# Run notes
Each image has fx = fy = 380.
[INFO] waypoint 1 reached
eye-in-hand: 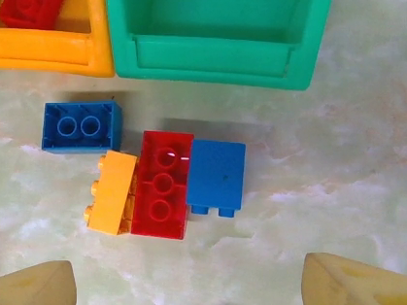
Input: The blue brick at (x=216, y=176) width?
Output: 3.1 centimeters
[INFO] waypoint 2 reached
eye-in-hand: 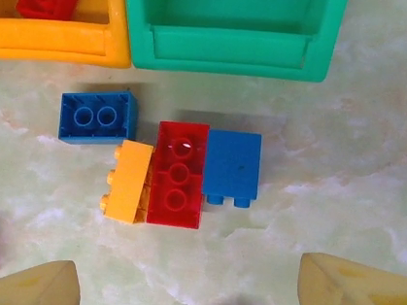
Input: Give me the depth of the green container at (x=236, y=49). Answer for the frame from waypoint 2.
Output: 22.8 centimeters
